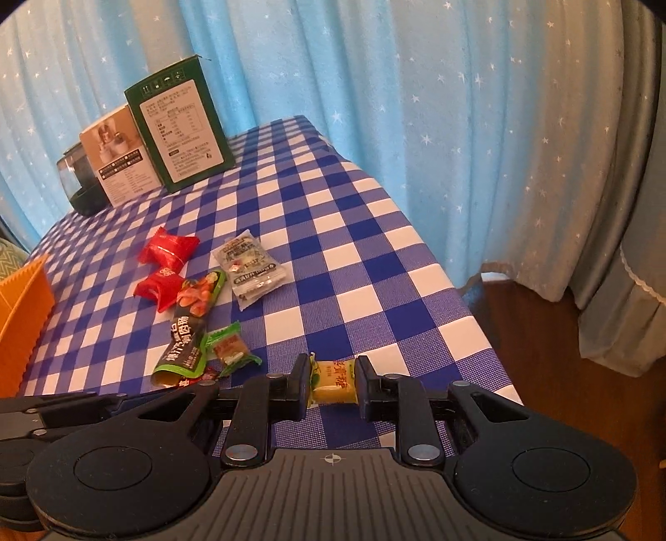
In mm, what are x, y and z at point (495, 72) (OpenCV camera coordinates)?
(401, -530, 550)

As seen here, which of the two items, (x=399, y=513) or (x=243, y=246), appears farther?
(x=243, y=246)

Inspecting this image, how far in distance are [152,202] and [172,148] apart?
97 mm

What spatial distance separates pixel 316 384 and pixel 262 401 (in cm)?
5.1

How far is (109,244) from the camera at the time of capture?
1.271 ft

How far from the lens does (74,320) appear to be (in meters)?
0.285

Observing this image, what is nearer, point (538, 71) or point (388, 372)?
point (388, 372)

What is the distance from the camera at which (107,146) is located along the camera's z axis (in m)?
0.432

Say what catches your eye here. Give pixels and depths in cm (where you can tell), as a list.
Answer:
- starry blue curtain [416, 104]: 63.6 cm
- orange bin [21, 315]
- yellow candy [333, 380]: 12.9 cm

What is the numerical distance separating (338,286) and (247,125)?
0.642m

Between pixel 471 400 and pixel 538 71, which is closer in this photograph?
pixel 471 400

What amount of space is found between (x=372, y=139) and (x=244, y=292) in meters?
0.652

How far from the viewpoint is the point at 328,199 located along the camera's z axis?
331 mm

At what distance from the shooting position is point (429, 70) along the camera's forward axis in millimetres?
561

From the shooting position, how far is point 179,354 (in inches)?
7.52

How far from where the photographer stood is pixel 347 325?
210mm

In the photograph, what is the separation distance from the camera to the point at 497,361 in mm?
166

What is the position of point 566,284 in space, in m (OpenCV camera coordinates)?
(0.876, -0.014, 0.927)
